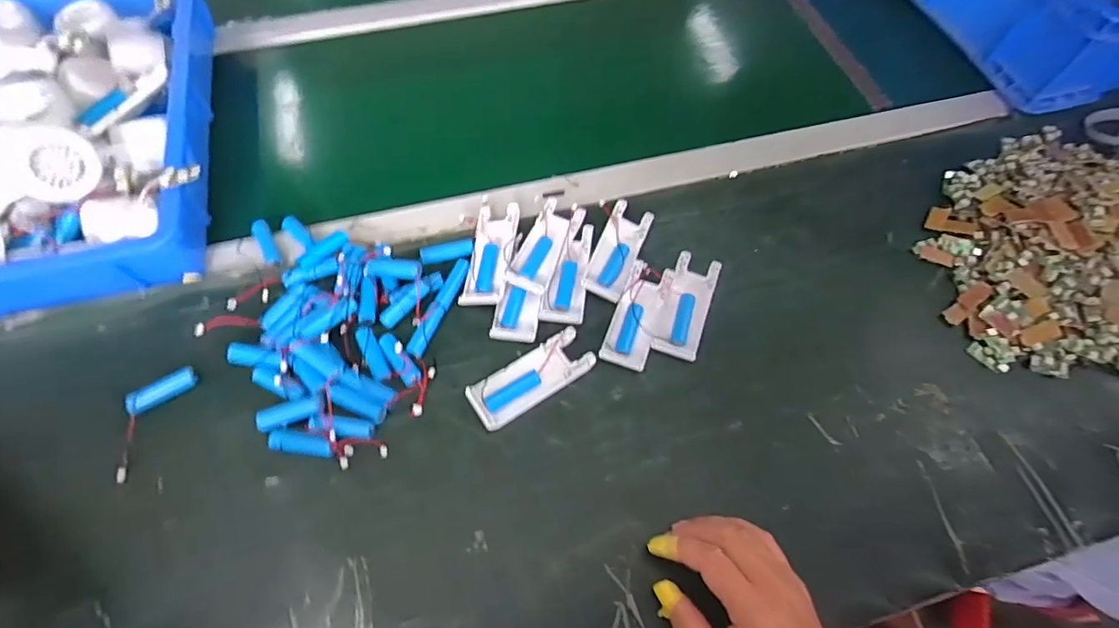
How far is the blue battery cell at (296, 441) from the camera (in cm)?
41.1
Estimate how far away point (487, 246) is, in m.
0.484
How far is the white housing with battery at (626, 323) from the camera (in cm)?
47.2
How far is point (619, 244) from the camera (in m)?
0.491
